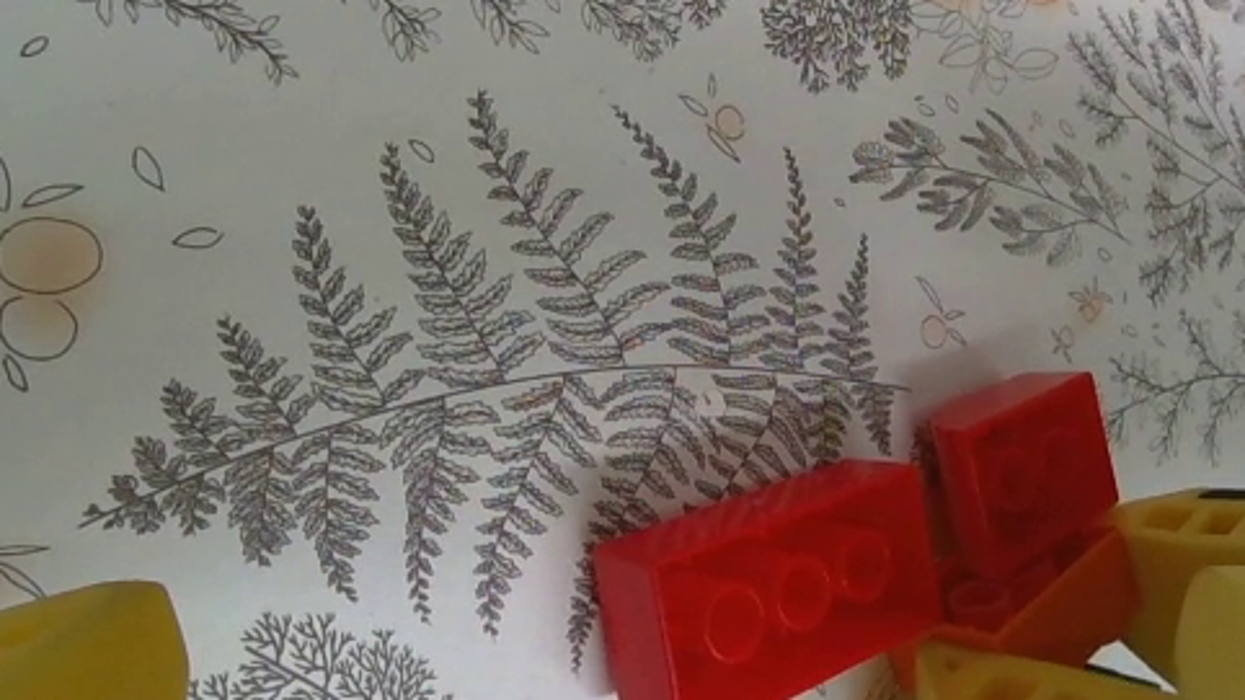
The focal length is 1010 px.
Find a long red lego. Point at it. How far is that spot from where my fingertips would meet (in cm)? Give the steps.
Where the fingertips would meet: at (679, 620), depth ≈ 9.4 cm
Long red lego: at (740, 600), depth ≈ 17.2 cm
Ahead = object depth - fingertip depth = 17.2 - 9.4 = 7.8 cm
Right of the fingertips ≈ 1.2 cm
Down from the fingertips ≈ 2.5 cm
Distance = sqrt(ahead^2 + right^2 + down^2) = sqrt(7.8^2 + 1.2^2 + 2.5^2) = 8.3 cm
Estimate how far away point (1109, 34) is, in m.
0.296
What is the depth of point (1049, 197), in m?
0.270
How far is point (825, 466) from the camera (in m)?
0.206
